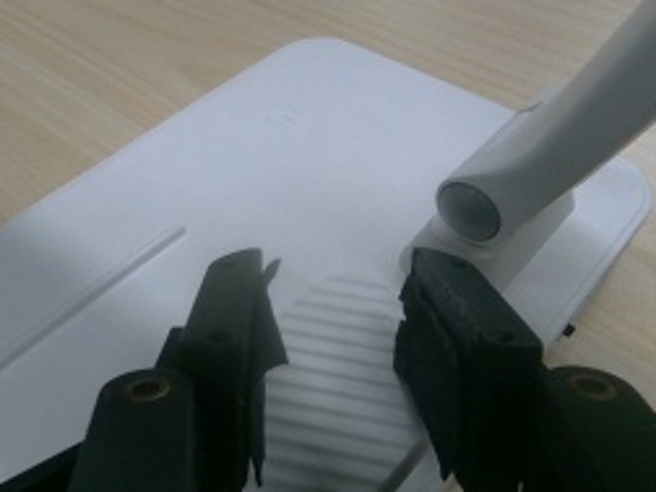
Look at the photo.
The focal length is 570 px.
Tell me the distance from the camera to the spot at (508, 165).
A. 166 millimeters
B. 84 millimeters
B. 84 millimeters
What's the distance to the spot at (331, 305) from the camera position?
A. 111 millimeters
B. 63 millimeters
A. 111 millimeters
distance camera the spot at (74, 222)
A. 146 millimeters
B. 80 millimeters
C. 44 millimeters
A. 146 millimeters
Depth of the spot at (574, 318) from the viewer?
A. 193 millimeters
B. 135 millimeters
B. 135 millimeters
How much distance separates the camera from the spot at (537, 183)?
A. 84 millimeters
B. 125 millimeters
A. 84 millimeters
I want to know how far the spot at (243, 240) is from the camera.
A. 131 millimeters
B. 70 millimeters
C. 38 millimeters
A. 131 millimeters
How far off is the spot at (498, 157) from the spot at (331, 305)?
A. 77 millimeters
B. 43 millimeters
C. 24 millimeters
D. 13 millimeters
B. 43 millimeters
